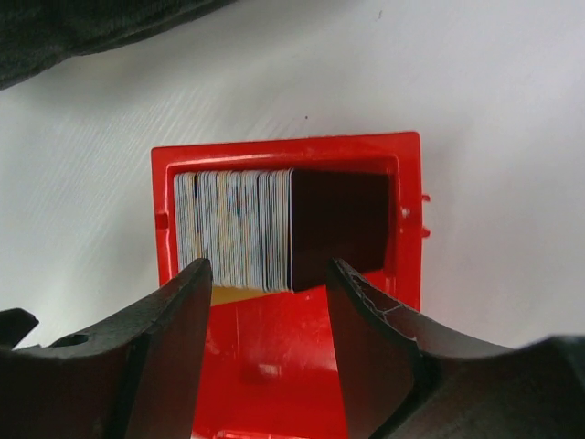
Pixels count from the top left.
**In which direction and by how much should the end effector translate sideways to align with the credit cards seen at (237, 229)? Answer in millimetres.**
14 mm left.

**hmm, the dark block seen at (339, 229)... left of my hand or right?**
Right.

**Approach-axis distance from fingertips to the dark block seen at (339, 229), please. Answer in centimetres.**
Approx. 2.2 cm.

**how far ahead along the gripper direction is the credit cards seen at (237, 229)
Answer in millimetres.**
Approx. 26 mm.

